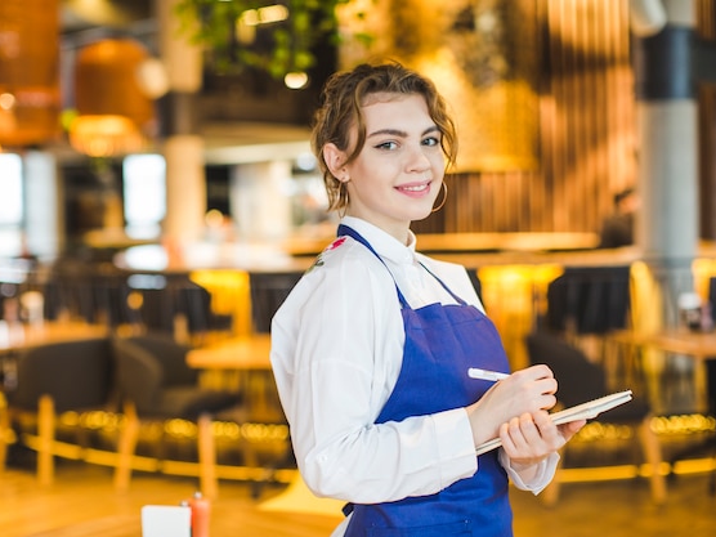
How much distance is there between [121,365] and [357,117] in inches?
189

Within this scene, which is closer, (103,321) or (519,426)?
(519,426)

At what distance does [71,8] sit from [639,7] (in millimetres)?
10299

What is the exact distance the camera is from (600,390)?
541cm

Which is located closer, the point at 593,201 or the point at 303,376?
the point at 303,376

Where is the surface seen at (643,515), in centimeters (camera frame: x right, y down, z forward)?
(149, 129, 535)

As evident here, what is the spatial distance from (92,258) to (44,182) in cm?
600

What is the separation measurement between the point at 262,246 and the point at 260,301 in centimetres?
570

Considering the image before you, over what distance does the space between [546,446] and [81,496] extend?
5070mm

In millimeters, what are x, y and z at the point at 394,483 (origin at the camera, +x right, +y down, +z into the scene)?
(50, 290, 1375)

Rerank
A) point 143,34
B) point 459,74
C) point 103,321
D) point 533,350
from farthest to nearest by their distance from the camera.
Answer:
point 143,34 → point 459,74 → point 103,321 → point 533,350

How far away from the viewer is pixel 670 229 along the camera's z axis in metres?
8.69

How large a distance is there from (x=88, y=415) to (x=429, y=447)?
20.6 feet

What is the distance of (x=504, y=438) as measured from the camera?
4.52ft

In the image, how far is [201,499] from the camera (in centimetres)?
184

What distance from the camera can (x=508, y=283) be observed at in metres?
8.69

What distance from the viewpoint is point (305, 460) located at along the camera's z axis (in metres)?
1.38

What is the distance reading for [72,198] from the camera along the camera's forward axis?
76.9 ft

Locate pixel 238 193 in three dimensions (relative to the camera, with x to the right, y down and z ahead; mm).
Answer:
(-2804, -1758, 23907)

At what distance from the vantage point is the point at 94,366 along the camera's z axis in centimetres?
625

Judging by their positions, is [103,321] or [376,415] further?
[103,321]

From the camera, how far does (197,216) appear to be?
13472mm

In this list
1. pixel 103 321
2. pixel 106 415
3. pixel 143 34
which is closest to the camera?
pixel 106 415
